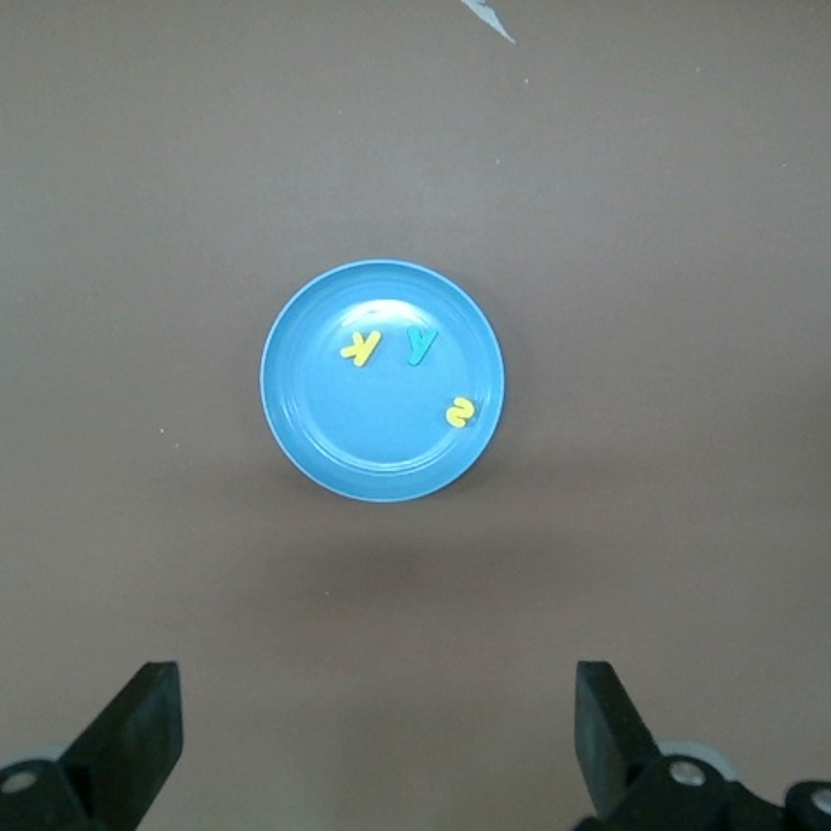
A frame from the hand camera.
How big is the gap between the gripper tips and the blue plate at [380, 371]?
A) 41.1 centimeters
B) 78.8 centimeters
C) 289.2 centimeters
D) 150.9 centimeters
A) 41.1 centimeters
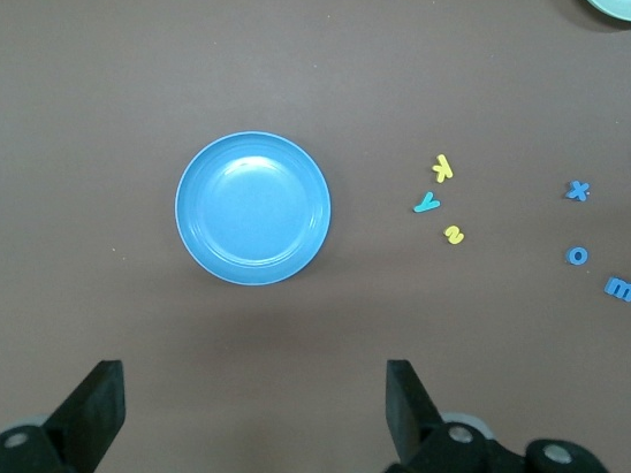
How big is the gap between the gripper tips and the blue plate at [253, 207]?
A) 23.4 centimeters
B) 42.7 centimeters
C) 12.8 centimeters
B) 42.7 centimeters
